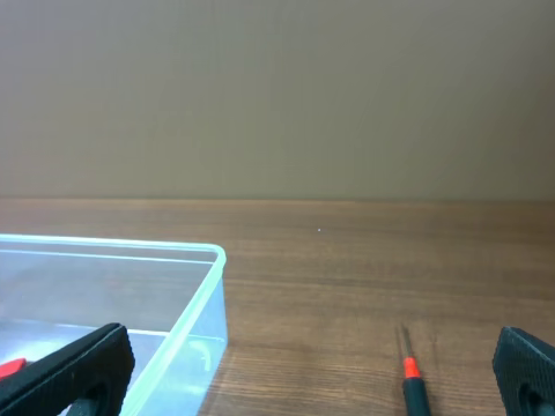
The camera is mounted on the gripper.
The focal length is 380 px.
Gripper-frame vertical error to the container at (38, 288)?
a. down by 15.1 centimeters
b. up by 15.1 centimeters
a
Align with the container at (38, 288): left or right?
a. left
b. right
a
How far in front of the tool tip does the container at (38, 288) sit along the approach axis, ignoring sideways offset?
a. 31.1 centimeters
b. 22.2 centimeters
b
